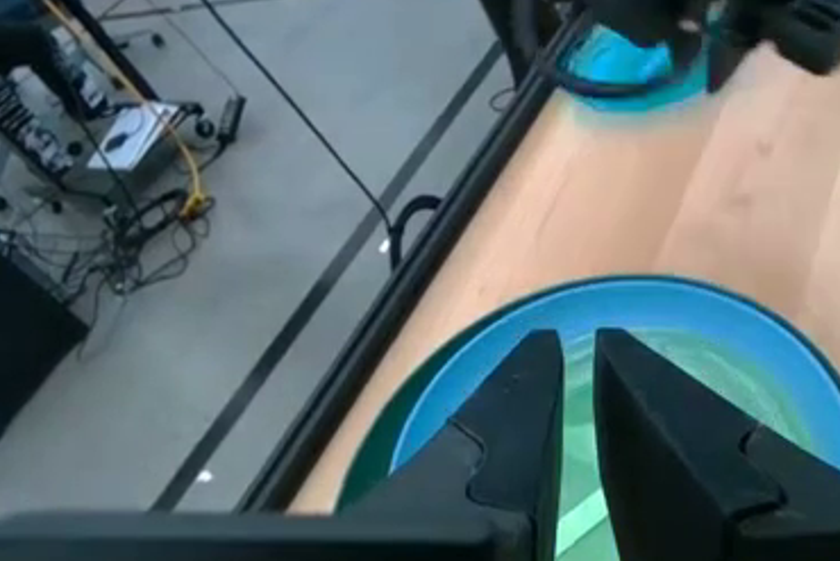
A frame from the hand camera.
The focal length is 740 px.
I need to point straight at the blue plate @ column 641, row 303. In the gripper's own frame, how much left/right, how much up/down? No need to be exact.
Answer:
2 in right / 4 in down
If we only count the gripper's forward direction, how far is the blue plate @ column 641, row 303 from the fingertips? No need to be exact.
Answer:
Approximately 10 in
